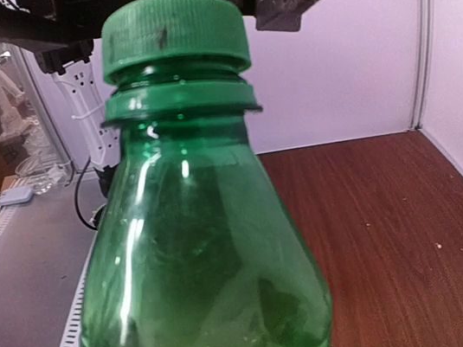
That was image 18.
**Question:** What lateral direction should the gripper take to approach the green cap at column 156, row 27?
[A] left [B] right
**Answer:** A

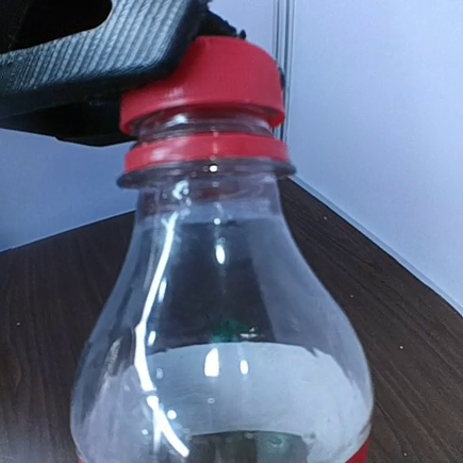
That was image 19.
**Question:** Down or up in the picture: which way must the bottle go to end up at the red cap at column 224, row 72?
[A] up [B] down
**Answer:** A

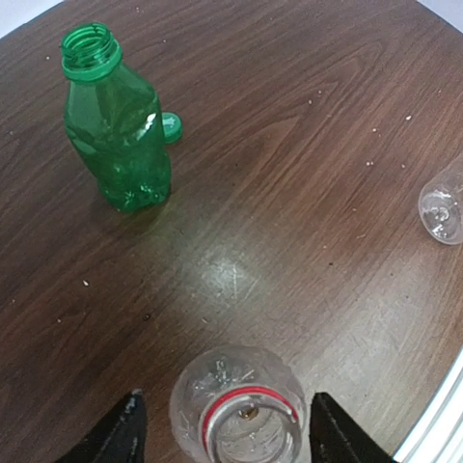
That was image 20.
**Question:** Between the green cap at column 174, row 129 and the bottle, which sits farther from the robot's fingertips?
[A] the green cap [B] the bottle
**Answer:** A

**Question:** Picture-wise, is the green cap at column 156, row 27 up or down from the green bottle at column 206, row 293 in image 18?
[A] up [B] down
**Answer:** A

